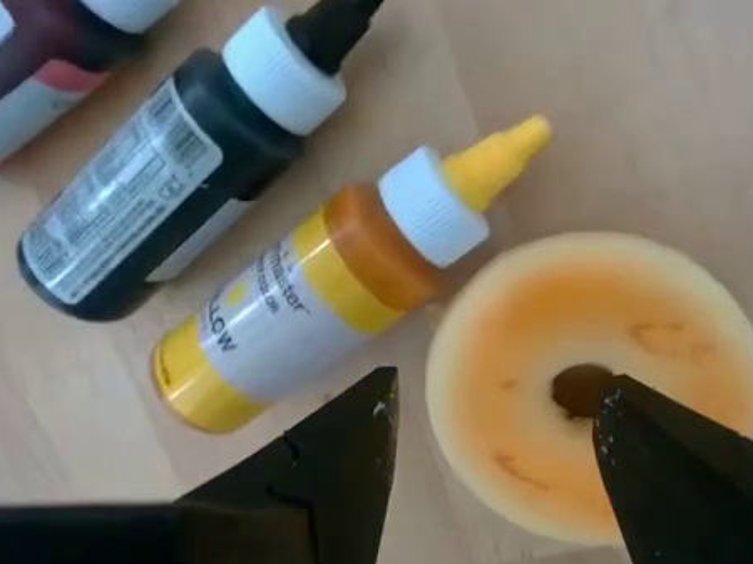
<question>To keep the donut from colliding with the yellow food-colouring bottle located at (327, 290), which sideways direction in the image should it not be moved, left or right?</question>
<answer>left</answer>
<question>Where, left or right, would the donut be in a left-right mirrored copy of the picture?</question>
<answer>left</answer>
